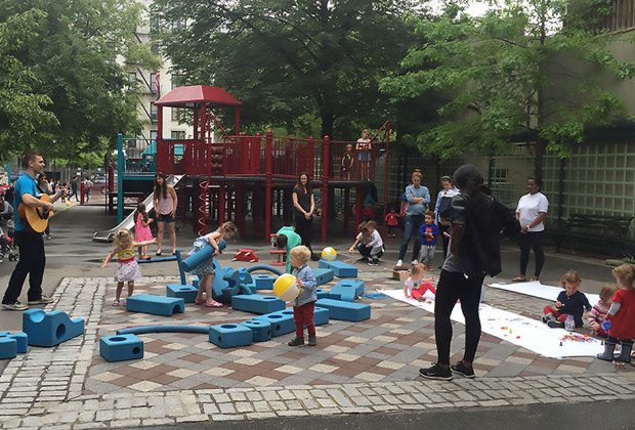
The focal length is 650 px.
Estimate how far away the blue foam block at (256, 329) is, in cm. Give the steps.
Edges: (242, 324), (271, 324)
Real span ≈ 29.8 cm
Span in the image = 271 - 242 = 29 px
Distance from the camera = focal length * real span / span in the image = 650 * 29.8 / 29 = 667.9 cm
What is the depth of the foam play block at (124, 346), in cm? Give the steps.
Edges: (99, 350), (144, 345)
Real span ≈ 40.9 cm
Span in the image = sqrt((144 - 99)^2 + (350 - 345)^2) = 45 px
Distance from the camera = focal length * real span / span in the image = 650 * 40.9 / 45 = 590.8 cm
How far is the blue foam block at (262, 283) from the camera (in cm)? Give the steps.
Edges: (251, 277), (276, 277)
Real span ≈ 36.7 cm
Span in the image = 276 - 251 = 25 px
Distance from the camera = focal length * real span / span in the image = 650 * 36.7 / 25 = 954.2 cm
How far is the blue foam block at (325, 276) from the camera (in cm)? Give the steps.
Edges: (314, 274), (334, 274)
Real span ≈ 32.4 cm
Span in the image = 334 - 314 = 20 px
Distance from the camera = focal length * real span / span in the image = 650 * 32.4 / 20 = 1053.0 cm
